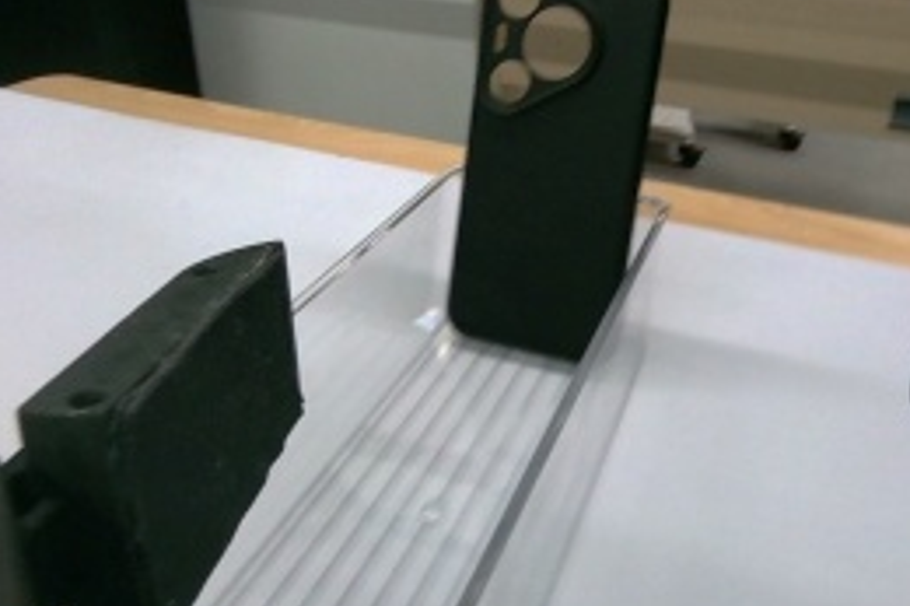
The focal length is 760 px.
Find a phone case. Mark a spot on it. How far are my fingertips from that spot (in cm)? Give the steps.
Where the fingertips would meet: at (600, 275), depth ~ 11.2 cm
Phone case: at (561, 162), depth ~ 31.3 cm
Forward = object depth - fingertip depth = 31.3 - 11.2 = 20.1 cm
Right of the fingertips ~ 0.0 cm
Down from the fingertips ~ -3.4 cm
Total distance = sqrt(forward**2 + right**2 + down**2) = sqrt(20.1**2 + 0.0**2 + (-3.4)**2) = 20.4 cm
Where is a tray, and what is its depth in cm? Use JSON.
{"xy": [470, 457], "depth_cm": 27.9}
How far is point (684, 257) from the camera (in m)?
0.416
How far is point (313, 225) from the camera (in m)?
0.438
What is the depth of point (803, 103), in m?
1.417
